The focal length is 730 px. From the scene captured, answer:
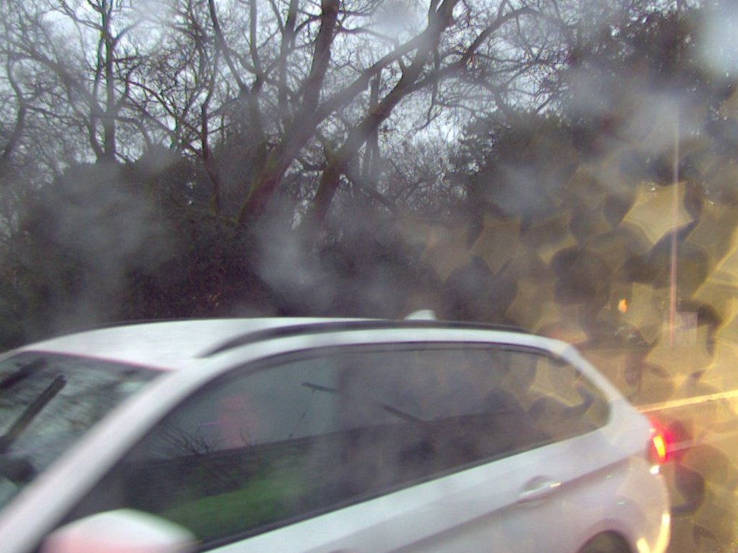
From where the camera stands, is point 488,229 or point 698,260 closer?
point 488,229

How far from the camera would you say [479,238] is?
53.1 ft

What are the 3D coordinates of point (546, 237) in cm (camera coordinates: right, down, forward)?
(350, -73, 1486)

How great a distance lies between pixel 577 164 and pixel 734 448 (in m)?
9.36

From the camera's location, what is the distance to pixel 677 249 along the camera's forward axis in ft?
62.0

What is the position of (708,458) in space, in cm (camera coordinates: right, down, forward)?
(875, 456, 1940)

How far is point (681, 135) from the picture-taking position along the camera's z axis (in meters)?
20.9

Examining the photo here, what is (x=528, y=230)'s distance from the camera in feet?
48.0

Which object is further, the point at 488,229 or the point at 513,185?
the point at 488,229

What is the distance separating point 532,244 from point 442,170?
9441 millimetres

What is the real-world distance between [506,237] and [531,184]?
150 cm

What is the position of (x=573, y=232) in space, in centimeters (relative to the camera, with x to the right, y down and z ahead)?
(411, -84, 1513)

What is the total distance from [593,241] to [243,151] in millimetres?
7766

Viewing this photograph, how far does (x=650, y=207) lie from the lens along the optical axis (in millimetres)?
21356

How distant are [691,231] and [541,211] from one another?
7027 mm

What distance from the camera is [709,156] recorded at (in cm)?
2125

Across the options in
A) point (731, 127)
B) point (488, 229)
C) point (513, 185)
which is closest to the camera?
point (513, 185)

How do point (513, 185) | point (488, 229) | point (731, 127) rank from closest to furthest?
point (513, 185)
point (488, 229)
point (731, 127)

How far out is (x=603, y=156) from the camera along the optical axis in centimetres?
1545

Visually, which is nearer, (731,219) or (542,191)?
(542,191)

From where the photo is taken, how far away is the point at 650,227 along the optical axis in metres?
18.9

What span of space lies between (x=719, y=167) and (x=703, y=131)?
64.6 inches

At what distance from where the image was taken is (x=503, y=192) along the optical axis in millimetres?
16007
